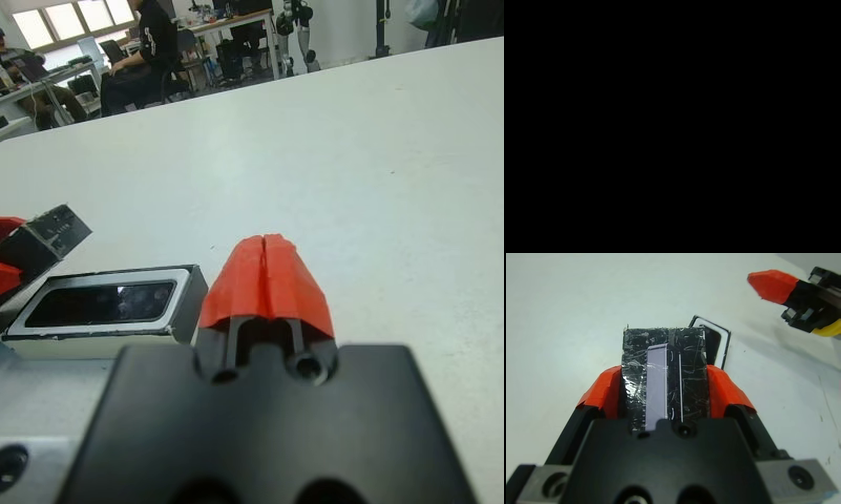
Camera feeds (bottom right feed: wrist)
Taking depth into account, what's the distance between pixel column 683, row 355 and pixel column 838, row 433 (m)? They're about 0.214 m apart.
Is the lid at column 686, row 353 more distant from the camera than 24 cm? No.
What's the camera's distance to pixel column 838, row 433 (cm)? 17.5 cm, roughly.
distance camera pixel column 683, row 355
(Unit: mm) 111 mm, roughly.
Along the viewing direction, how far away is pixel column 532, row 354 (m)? Its depth is about 0.130 m.
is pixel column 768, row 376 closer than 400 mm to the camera Yes.
